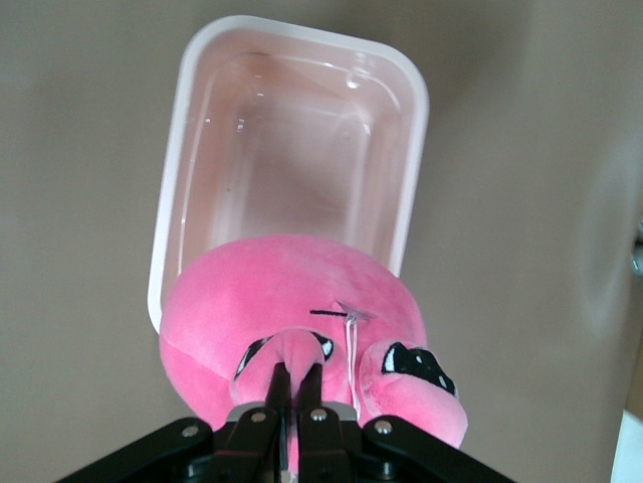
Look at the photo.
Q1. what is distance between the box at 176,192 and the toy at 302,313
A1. around 234 mm

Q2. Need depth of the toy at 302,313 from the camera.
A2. around 199 mm

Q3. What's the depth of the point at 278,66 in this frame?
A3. around 456 mm

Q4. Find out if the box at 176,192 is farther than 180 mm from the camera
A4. yes

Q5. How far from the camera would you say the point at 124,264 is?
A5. around 501 mm

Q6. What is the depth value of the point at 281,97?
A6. around 500 mm

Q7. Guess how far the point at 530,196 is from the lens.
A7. around 535 mm

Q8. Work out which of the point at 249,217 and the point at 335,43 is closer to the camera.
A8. the point at 335,43

